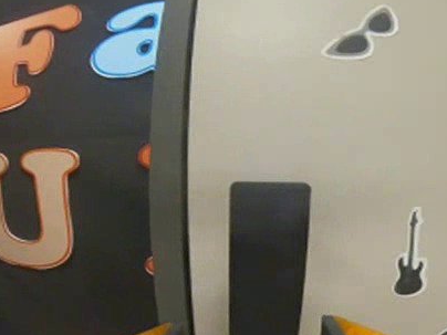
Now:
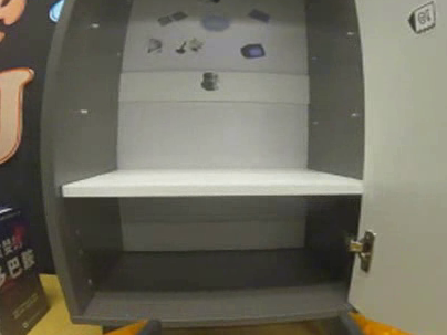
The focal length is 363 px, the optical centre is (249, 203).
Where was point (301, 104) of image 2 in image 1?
hidden
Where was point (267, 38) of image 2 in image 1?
hidden
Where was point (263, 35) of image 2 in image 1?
hidden
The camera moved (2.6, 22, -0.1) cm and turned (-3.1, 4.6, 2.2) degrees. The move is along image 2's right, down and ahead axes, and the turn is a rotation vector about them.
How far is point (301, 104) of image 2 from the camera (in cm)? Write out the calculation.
Match in image 1: hidden, so can't triangulate
Depth ≈ 69.0 cm
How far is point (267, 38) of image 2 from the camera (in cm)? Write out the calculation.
Match in image 1: hidden, so can't triangulate
Depth ≈ 65.3 cm
